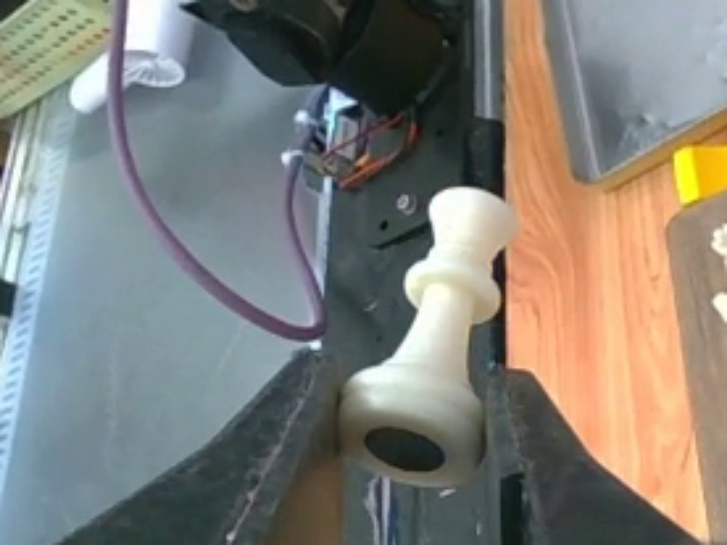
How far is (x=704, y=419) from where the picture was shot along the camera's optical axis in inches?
15.34

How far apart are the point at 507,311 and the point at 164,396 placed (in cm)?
27.9

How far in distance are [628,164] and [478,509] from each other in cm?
16.2

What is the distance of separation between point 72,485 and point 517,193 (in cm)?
38.8

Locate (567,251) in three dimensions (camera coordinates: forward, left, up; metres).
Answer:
(0.502, -0.092, 0.010)

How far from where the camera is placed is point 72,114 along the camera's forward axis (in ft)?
3.295

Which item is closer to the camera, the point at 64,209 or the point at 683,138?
the point at 683,138

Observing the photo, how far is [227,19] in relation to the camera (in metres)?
0.541

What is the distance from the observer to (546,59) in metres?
0.558

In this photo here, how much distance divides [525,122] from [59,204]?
1.694ft

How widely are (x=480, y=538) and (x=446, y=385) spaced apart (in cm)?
36.5

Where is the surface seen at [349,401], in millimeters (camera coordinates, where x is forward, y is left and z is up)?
(136, 1, -15)

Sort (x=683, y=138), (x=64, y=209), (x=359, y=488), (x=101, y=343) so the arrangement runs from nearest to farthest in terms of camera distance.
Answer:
1. (x=683, y=138)
2. (x=359, y=488)
3. (x=101, y=343)
4. (x=64, y=209)

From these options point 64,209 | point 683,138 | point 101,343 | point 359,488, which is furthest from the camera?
point 64,209

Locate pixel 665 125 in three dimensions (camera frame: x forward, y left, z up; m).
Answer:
(0.478, -0.131, 0.064)

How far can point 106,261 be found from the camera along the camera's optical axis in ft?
2.775

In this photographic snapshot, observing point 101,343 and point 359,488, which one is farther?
point 101,343

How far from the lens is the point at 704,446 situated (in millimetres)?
386

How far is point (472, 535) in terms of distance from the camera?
486mm

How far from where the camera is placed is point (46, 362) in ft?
2.835

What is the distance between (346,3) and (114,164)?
15.84 inches

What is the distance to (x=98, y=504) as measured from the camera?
2.399 feet

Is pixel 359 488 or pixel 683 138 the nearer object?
pixel 683 138
